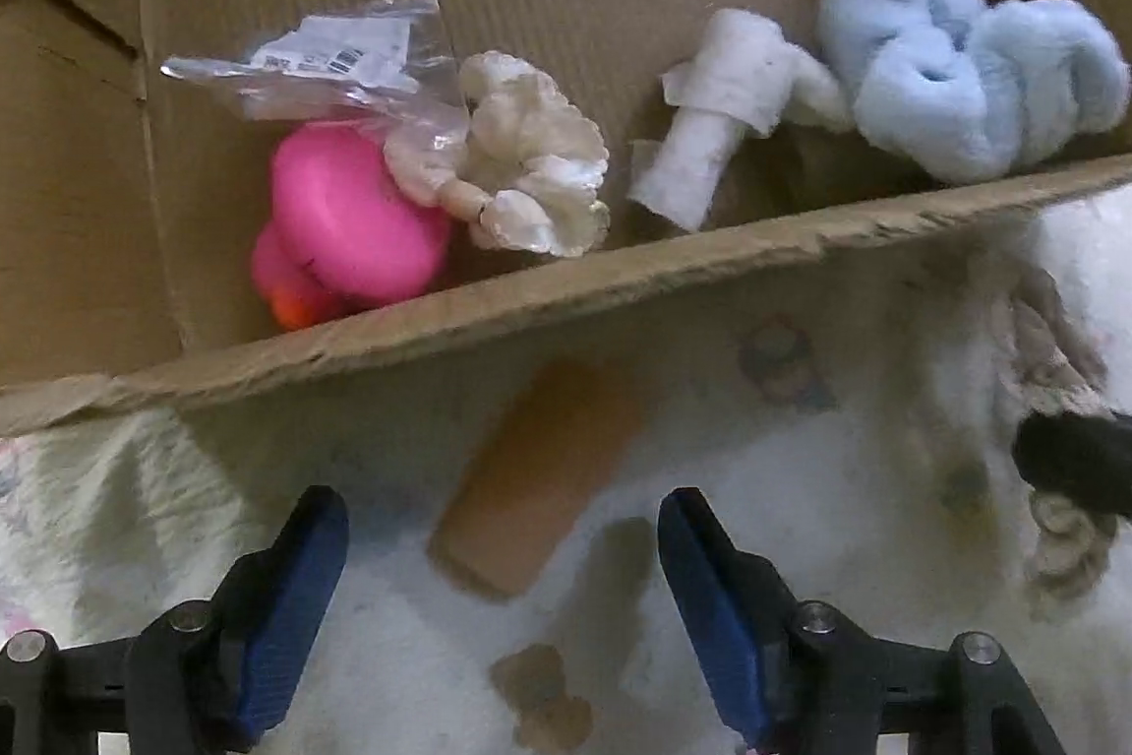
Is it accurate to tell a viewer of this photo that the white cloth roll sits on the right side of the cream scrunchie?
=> yes
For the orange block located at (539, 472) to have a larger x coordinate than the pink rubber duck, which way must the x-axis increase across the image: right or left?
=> right
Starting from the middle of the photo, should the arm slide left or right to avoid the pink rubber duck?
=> right
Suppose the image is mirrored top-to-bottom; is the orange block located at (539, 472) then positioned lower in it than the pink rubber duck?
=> no
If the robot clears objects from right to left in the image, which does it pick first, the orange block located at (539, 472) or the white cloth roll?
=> the white cloth roll
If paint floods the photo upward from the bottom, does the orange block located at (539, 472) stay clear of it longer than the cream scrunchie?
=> no
